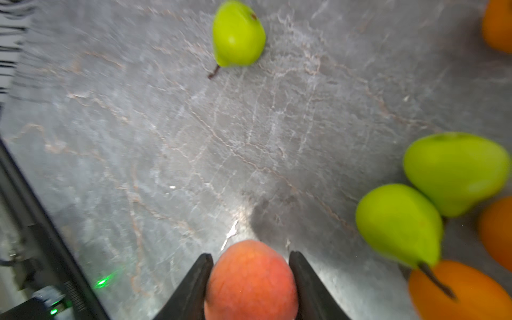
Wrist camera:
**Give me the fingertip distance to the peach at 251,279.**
approximately 25 mm

